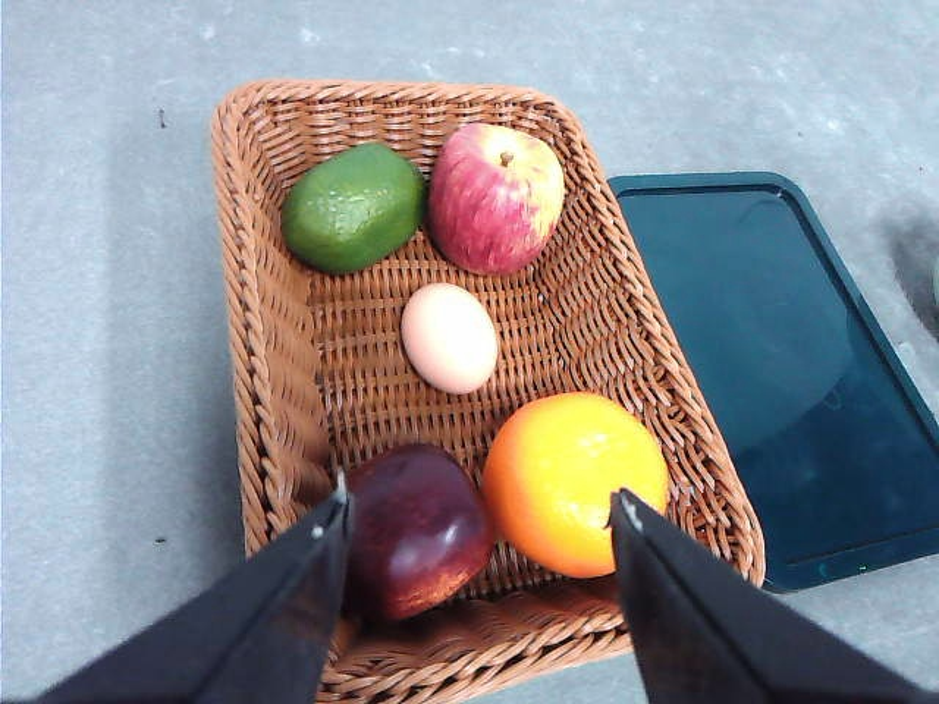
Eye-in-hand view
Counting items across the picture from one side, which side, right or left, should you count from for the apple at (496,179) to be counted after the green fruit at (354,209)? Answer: left
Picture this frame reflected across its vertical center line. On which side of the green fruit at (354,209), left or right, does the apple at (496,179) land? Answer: left
